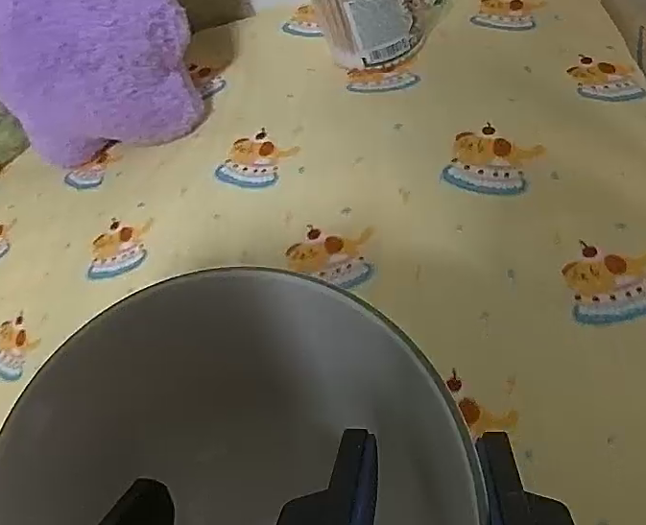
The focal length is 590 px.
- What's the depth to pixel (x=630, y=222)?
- Roughly 219 millimeters from the viewpoint.
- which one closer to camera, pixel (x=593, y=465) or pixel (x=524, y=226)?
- Pixel (x=593, y=465) is closer to the camera.
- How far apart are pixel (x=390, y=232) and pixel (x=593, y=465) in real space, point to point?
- About 126 millimeters apart.
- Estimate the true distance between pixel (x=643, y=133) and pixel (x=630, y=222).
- I get 52 millimeters.
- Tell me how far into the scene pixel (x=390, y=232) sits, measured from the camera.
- 251 millimeters, roughly.
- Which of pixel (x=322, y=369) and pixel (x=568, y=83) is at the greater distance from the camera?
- It would be pixel (x=568, y=83).
